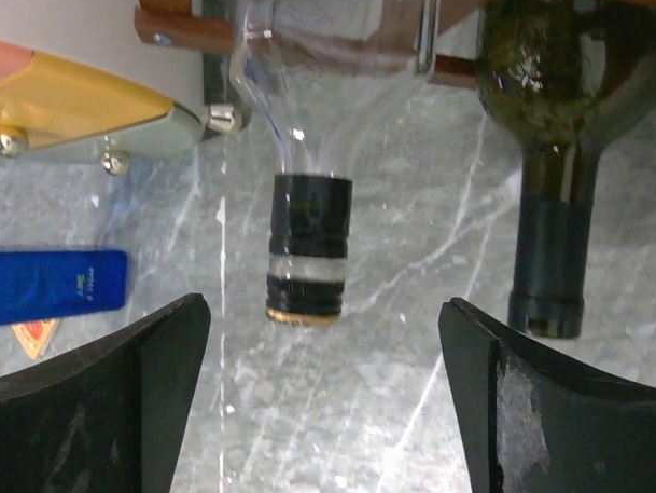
Q1. A crop window starts centred on the image; to bring it closer to the gold-foiled dark bottle near (578, 52), should it slide right or left?
A1. Right

Q2. Is the gold-foiled dark bottle near (578, 52) closer to the left or right edge of the photo?
A2. Right

Q3. To tow the black cap near (553, 231) closer to the centre of the photo, which side of it should the rope be tied to, left or right?
A3. Left

